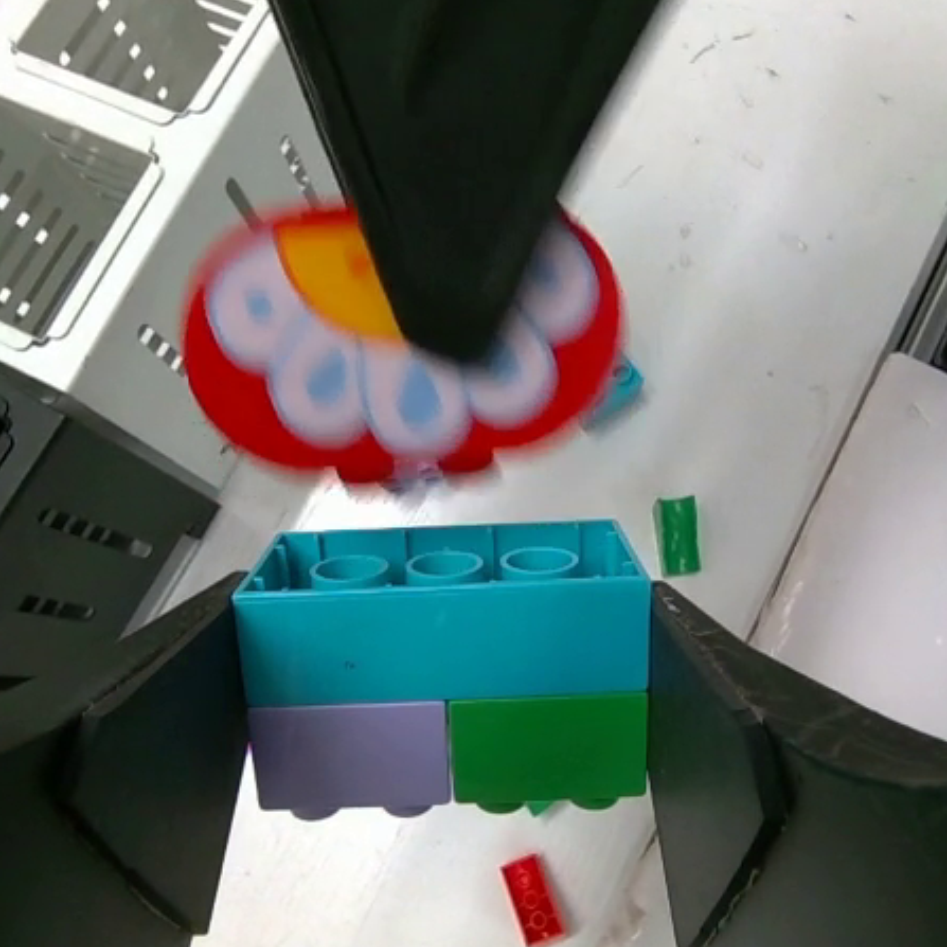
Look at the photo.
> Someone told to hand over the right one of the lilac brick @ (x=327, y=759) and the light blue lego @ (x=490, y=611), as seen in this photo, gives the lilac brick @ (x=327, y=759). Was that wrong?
Yes
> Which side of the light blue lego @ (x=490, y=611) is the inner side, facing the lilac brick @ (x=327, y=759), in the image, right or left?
Left
